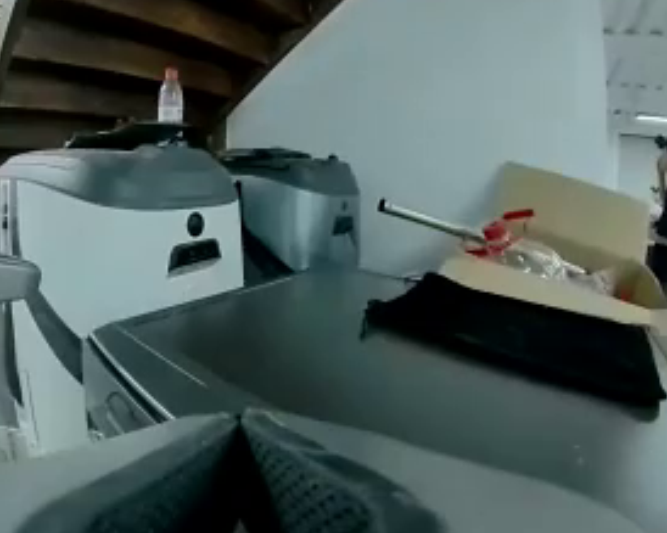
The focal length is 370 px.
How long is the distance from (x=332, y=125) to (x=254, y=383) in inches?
60.59

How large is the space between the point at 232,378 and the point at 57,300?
497mm

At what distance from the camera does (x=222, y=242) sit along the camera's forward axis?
0.819m

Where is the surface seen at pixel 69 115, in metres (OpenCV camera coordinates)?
(-1.198, -0.696, 1.320)

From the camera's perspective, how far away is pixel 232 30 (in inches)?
54.90

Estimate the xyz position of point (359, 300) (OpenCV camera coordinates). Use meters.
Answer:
(0.039, 0.051, 0.564)

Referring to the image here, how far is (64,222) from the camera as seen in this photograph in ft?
1.771

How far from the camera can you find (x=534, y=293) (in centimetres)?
66.1

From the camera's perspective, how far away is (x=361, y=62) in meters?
1.509

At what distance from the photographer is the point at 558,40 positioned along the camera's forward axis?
119.2 centimetres

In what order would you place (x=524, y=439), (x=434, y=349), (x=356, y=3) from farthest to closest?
(x=356, y=3)
(x=434, y=349)
(x=524, y=439)

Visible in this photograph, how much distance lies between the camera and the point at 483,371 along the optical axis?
1.225 ft

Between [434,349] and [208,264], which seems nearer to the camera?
[434,349]

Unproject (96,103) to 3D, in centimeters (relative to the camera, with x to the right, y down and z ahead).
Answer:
(-106.0, -74.6, 134.0)

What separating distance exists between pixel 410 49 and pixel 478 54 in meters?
0.279

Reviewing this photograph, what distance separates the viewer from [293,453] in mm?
87

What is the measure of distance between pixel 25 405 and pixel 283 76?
171.8cm

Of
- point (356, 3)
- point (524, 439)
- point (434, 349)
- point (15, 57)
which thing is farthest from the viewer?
point (356, 3)

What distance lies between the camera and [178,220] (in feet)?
2.227

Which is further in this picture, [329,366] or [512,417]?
[329,366]

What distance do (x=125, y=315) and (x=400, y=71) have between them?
1423 mm

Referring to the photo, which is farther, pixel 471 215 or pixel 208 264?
pixel 471 215

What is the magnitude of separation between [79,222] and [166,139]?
10.80 inches
